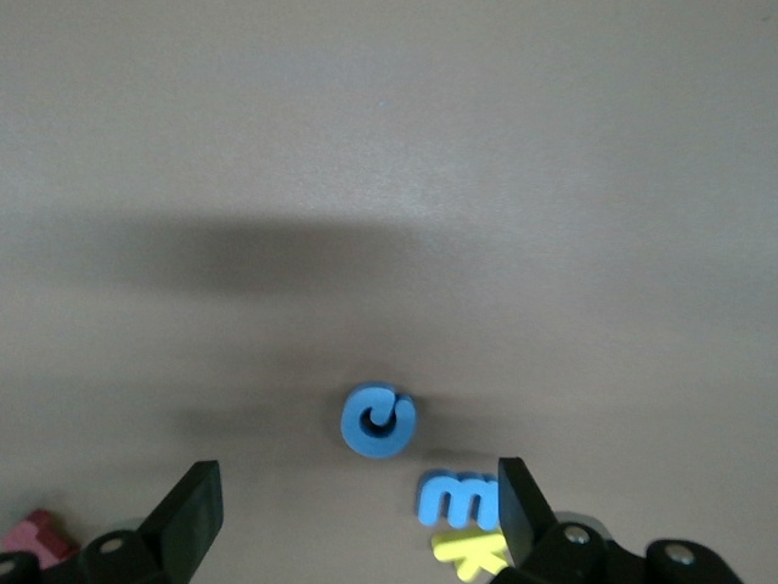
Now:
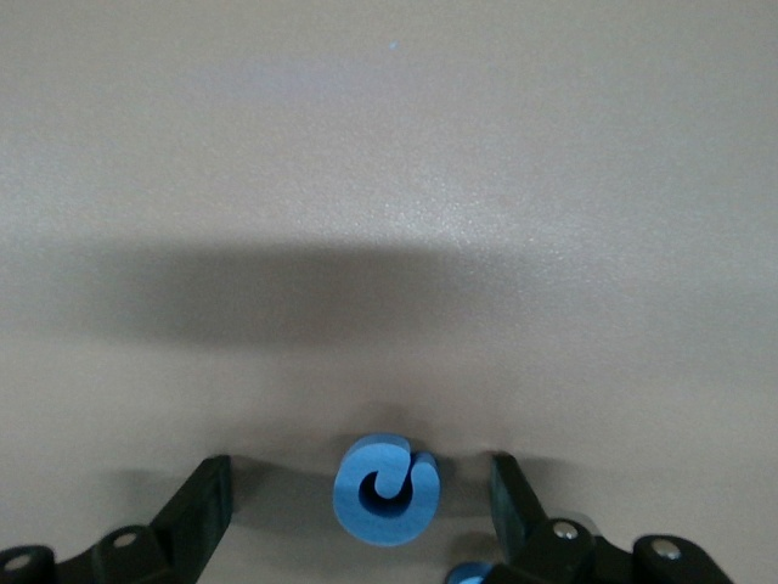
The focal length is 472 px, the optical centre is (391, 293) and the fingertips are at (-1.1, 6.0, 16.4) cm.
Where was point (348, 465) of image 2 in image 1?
[351, 402]
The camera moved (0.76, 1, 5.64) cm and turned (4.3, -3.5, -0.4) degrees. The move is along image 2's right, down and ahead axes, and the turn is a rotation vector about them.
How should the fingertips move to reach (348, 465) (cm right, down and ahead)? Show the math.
Match in image 1: (351, 402)
Lens distortion: small
With the camera's turn undone = (351, 402) rotated by (-4.3, 3.5, 0.4) degrees = (379, 439)
Parallax in x = 379 - 348 = 31 px
Pixels from centre = 379 - 391 = -12 px
Depth = (focal length · move right - pixels from centre · move ahead) / parallax = (472 · 0.76 - (-12) · 5.64) / 31 = (358.72 - (-67.68)) / 31 = 426.4 / 31 = 13.8 cm
Right of the camera = (x - centre x) · depth / focal length = (348 - 391) · 13.8 / 472 = -1.3 cm
Down from the camera = (y - centre y) · depth / focal length = (465 - 293) · 13.8 / 472 = 5.0 cm
Offset = (right, down, depth) - fingertips = (-1.3, 5.0, 13.8) - (-1.1, 6.0, 16.4) = (-0.2, -1.0, -2.6) cm
Between the fingers? maybe
